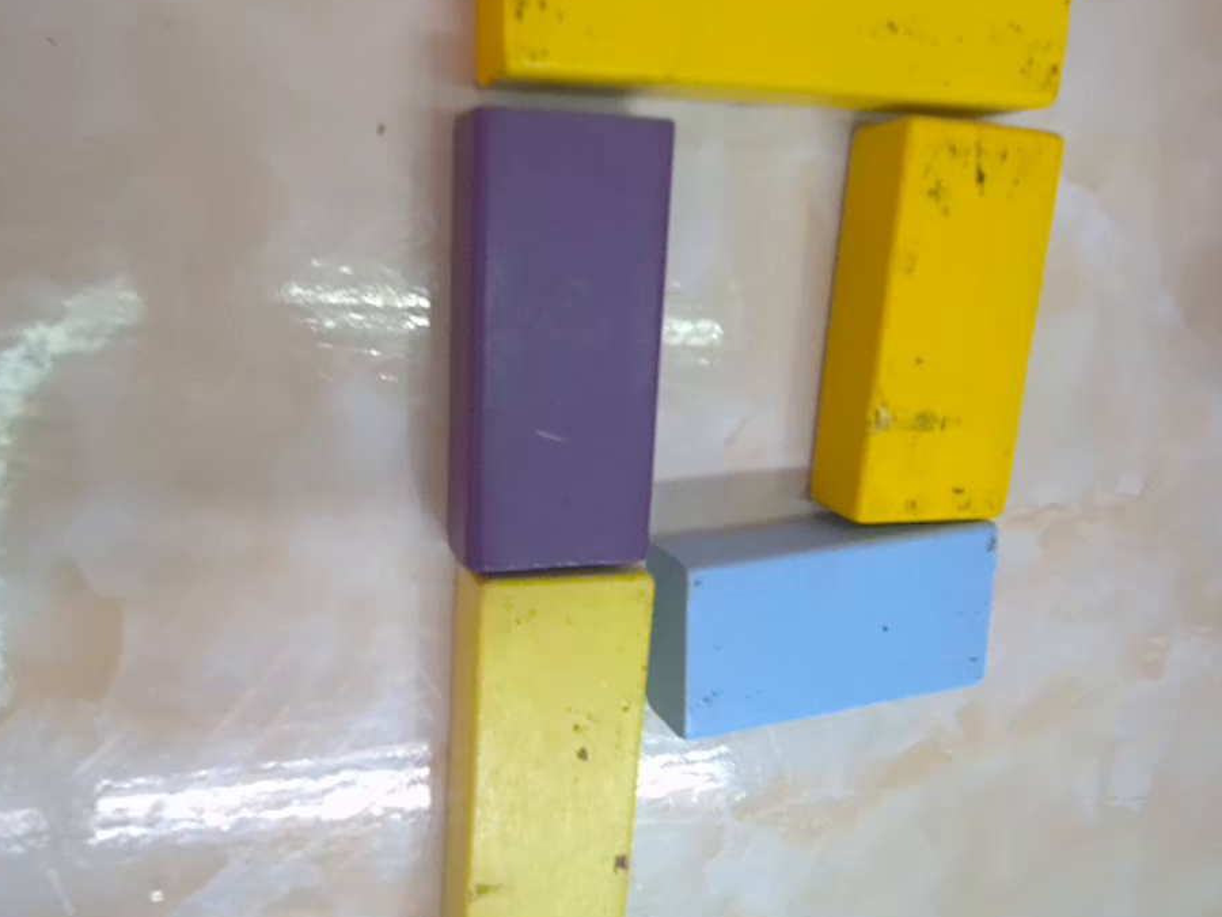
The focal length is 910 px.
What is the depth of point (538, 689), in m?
0.140
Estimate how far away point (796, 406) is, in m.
0.158
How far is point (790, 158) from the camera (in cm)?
14.7
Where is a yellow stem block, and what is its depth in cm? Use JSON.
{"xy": [535, 828], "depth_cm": 14.5}
